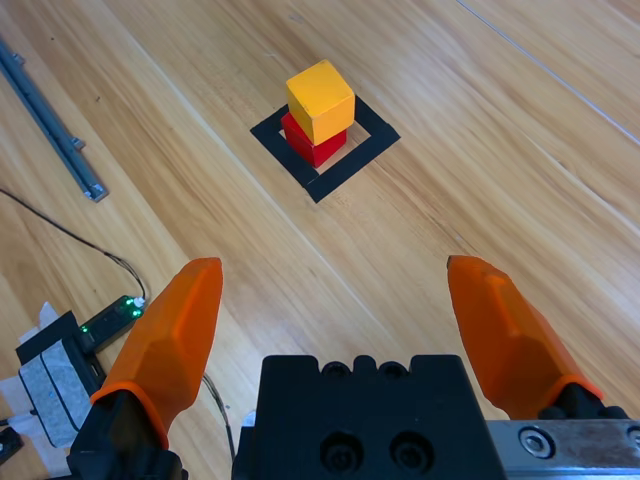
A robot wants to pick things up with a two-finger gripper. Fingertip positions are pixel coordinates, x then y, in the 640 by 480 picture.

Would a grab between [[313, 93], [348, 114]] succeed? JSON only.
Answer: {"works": false, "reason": "too_narrow"}

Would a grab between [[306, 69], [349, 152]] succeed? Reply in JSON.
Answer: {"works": true}

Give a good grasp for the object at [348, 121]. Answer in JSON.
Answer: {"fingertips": [[273, 127], [367, 97]]}

